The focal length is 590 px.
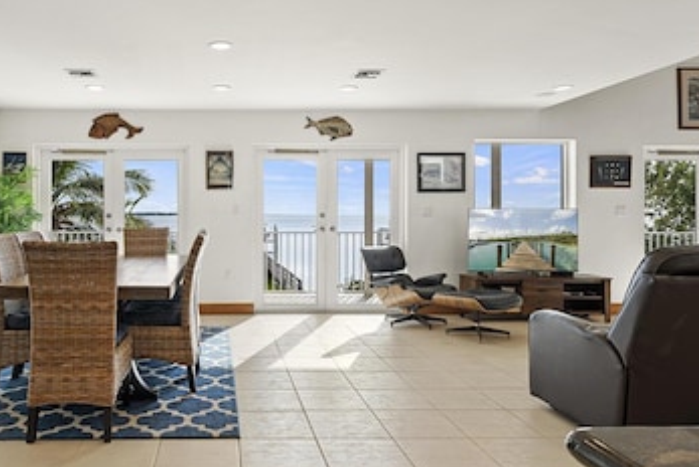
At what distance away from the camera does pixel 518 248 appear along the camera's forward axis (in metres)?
6.49

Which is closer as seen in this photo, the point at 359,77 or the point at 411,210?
the point at 359,77

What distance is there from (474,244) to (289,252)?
1.99m

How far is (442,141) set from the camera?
22.3 feet

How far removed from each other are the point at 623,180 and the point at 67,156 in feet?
19.9

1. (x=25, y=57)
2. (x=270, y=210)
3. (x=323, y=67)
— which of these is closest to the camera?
(x=25, y=57)

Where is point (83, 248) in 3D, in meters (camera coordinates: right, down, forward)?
(-1.22, 0.07, 2.50)

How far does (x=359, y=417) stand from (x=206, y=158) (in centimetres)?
385

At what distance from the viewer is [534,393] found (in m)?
3.64

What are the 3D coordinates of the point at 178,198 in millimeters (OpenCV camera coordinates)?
(-1916, -393, 6273)

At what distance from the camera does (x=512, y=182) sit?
7.12 meters

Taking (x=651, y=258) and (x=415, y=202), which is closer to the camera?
(x=651, y=258)

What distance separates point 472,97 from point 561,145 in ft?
4.94

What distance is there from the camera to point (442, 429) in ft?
10.4

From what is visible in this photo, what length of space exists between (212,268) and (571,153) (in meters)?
4.13

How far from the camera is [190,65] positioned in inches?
172

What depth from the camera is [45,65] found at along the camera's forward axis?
4162mm

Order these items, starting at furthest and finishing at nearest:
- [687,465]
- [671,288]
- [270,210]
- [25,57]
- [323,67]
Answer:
1. [270,210]
2. [323,67]
3. [25,57]
4. [671,288]
5. [687,465]

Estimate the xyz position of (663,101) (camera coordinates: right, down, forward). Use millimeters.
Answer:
(3266, -1421, 7056)

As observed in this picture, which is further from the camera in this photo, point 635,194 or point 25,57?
point 635,194

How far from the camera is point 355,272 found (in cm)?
693

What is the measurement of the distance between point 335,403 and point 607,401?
53.8 inches

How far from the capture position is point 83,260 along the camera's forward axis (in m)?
2.50
